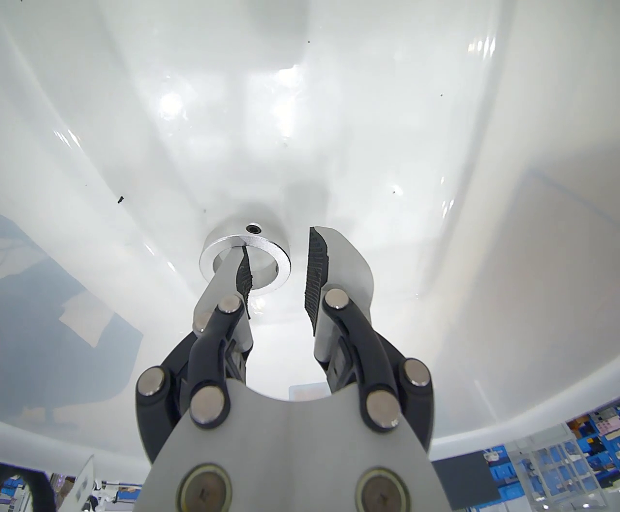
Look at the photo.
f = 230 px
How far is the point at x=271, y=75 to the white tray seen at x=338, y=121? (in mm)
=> 31 mm
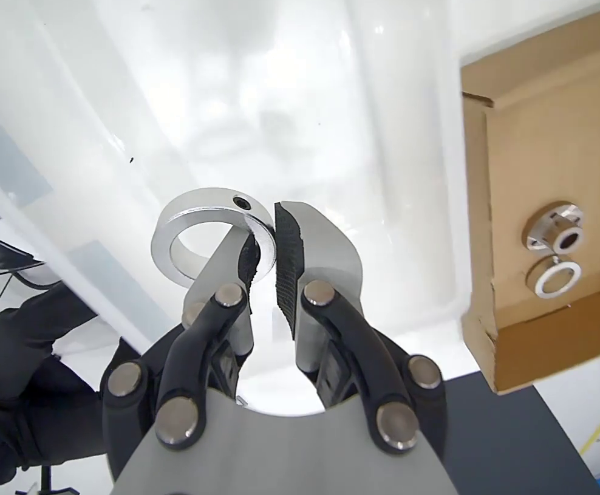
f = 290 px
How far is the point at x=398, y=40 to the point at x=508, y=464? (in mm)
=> 942 mm
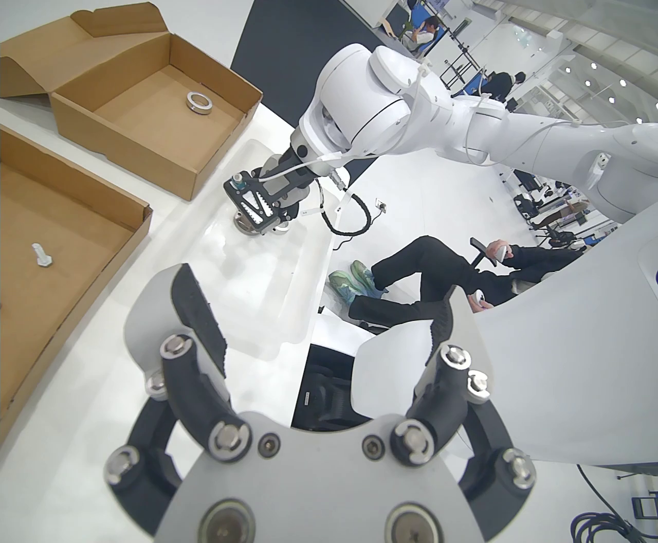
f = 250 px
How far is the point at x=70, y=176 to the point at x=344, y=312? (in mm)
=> 1282 mm
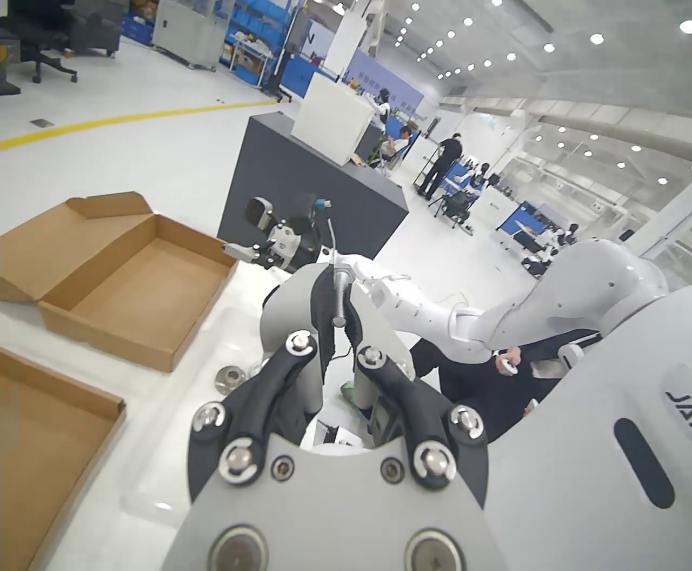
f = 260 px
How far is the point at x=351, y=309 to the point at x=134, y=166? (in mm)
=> 2568 mm
